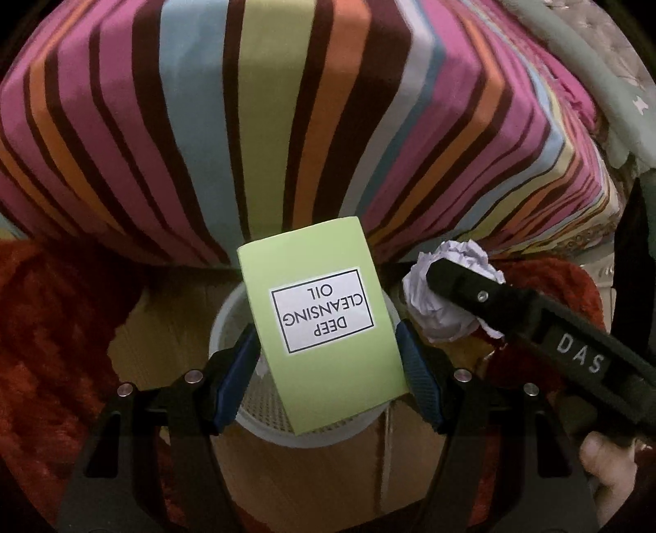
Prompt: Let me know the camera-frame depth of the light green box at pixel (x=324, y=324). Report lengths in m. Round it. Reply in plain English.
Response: The distance between the lens and the light green box at pixel (x=324, y=324) is 0.09 m.

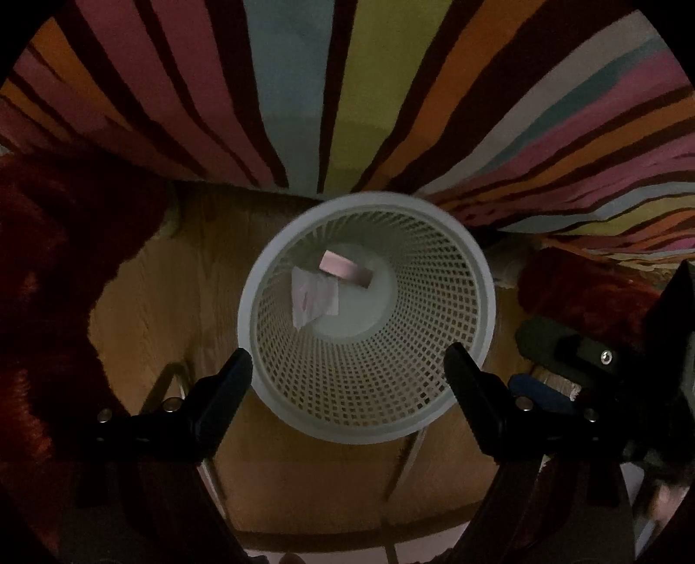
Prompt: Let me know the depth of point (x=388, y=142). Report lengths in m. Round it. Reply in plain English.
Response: The distance between the lens and point (x=388, y=142) is 0.14 m.

